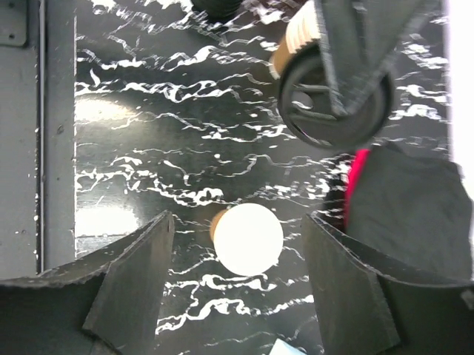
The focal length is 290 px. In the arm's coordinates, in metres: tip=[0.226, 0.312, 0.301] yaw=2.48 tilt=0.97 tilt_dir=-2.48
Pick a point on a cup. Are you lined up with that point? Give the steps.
Cup: pixel (248, 238)
Going straight down, the gripper lands at: (173, 206)
Error right in the picture ≈ 0.080 m
Error up in the picture ≈ -0.039 m
Picture right, in the arm's axes = (cos(yaw), sin(yaw)) = (cos(2.48), sin(2.48)) = (-0.789, 0.614)
Picture up, in the arm's axes = (-sin(yaw), cos(yaw)) = (-0.614, -0.789)
Move = error right · picture right + error up · picture up = 0.080 · (-0.789, 0.614) + (-0.039) · (-0.614, -0.789) = (-0.039, 0.080) m
Target = tip + move = (0.226, 0.312) + (-0.039, 0.080) = (0.187, 0.392) m
Distance to move = √((-0.039)² + 0.080²) = 0.089 m
Lined up (within 0.02 m)? 0.089 ≥ 0.02, so no
